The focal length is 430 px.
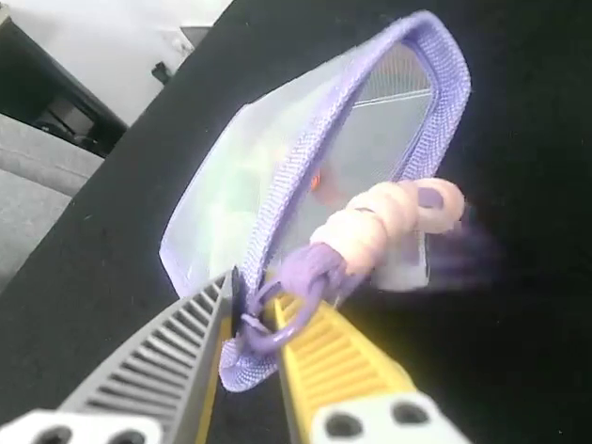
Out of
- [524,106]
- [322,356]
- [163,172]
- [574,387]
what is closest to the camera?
[322,356]

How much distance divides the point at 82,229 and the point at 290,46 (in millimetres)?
264

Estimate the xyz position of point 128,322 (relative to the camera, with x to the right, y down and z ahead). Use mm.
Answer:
(-126, 75, 319)

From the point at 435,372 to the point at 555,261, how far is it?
74 mm

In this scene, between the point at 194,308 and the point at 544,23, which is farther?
the point at 544,23

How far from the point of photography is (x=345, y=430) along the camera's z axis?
0.072m

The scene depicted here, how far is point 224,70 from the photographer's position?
0.421m

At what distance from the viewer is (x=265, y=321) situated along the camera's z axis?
0.365 feet

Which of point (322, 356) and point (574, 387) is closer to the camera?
point (322, 356)

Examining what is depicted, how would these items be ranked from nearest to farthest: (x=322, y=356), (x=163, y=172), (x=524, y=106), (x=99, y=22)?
1. (x=322, y=356)
2. (x=524, y=106)
3. (x=163, y=172)
4. (x=99, y=22)

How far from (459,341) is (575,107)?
14.6 cm

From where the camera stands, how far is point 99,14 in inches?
46.68

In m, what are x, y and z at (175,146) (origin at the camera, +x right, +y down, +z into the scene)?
(-0.114, -0.072, 0.401)

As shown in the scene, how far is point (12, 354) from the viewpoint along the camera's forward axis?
14.56 inches

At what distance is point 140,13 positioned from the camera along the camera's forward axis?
116.6 centimetres

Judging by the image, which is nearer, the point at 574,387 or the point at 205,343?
the point at 205,343

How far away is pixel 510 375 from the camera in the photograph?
185 mm

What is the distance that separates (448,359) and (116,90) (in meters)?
1.474

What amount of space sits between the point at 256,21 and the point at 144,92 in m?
1.108

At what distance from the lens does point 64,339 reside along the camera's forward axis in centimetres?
34.6

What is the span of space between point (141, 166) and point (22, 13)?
111.4 cm

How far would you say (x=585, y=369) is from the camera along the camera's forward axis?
17.1 centimetres

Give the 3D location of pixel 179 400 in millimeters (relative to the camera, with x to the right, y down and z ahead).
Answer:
(-22, 34, 82)
